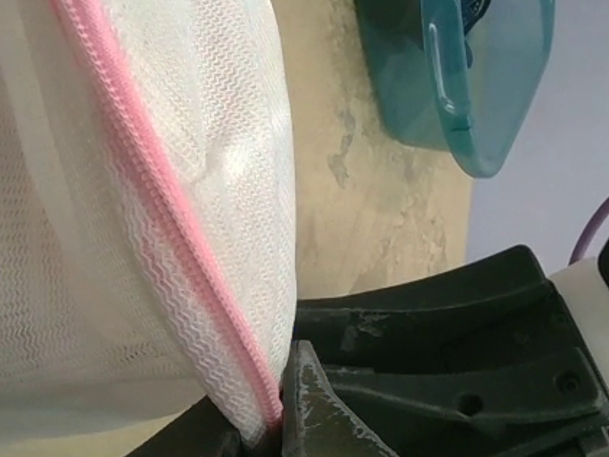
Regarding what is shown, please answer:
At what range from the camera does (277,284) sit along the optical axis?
4.56 inches

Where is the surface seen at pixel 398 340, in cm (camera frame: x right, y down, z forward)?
(3.5, 4.2, 23.1)

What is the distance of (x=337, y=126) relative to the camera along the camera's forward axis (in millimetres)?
449

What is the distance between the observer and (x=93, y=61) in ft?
0.27

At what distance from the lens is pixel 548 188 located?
75.1cm

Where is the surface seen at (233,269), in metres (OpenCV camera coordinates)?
(-0.012, 0.007, 0.102)

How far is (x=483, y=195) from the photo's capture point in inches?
31.02

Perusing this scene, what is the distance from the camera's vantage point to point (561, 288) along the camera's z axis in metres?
0.24

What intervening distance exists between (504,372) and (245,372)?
0.14 metres

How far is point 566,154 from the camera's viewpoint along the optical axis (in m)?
0.75

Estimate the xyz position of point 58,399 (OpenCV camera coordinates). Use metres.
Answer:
(-0.054, 0.037, 0.134)

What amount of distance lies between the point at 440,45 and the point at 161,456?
1.247ft

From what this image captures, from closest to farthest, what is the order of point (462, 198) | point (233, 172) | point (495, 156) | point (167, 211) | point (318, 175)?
point (167, 211)
point (233, 172)
point (318, 175)
point (495, 156)
point (462, 198)

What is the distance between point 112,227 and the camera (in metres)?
0.09

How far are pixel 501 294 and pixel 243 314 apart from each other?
0.513ft

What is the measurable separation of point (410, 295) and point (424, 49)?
23.9cm

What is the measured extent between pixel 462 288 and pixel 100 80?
0.18m

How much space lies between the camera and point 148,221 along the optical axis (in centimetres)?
8.6

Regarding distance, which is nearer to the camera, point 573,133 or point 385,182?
point 385,182

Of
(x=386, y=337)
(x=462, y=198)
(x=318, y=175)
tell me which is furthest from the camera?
(x=462, y=198)

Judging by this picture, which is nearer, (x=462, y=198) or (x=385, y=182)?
(x=385, y=182)

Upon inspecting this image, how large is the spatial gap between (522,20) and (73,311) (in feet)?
2.12

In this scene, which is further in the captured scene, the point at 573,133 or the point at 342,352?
the point at 573,133
